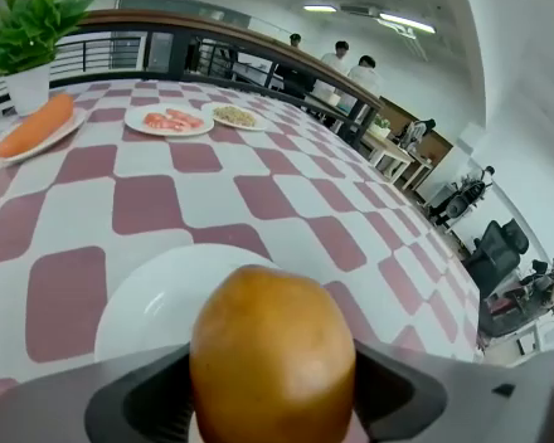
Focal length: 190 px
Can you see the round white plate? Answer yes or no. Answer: yes
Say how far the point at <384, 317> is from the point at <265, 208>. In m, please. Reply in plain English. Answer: Best guess: 0.189 meters.
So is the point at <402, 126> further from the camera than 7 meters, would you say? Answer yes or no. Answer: no
